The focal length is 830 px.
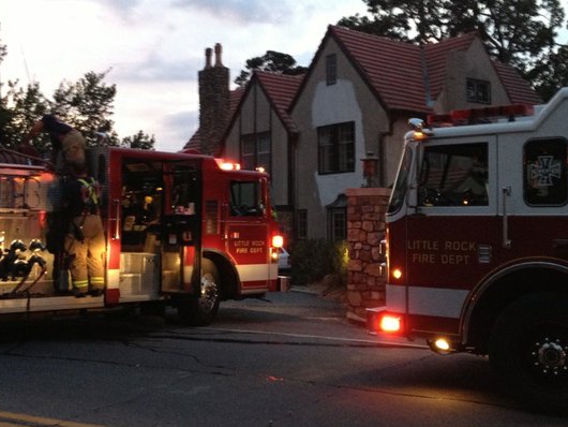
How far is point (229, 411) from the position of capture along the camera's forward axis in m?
6.83

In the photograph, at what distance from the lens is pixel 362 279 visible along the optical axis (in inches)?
527

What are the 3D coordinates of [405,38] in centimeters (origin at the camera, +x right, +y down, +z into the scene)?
(662, -954, 4483)

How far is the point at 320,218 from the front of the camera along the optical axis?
28.0m

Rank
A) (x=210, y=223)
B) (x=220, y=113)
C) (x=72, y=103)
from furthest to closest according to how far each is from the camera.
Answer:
(x=220, y=113) → (x=72, y=103) → (x=210, y=223)

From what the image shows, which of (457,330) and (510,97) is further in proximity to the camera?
(510,97)

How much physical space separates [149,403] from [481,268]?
3.04 meters

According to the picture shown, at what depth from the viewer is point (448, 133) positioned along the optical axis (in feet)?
24.0

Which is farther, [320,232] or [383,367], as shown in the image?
[320,232]

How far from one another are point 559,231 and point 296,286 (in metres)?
14.6

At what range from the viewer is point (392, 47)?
28627mm

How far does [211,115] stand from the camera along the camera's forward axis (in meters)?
31.6

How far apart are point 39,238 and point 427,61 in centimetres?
2094

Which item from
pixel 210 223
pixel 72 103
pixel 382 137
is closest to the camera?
pixel 210 223

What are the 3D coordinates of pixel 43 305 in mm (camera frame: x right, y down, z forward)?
(-2960, 1127, 10282)

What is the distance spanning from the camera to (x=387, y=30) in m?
44.6

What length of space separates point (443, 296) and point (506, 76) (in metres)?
24.8

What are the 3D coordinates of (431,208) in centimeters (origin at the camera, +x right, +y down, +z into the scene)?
(131, -4, 734)

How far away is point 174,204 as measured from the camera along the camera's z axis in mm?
11790

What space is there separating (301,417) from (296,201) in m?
22.5

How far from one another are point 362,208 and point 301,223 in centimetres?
1562

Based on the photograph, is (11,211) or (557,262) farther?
(11,211)

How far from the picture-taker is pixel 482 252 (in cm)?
699
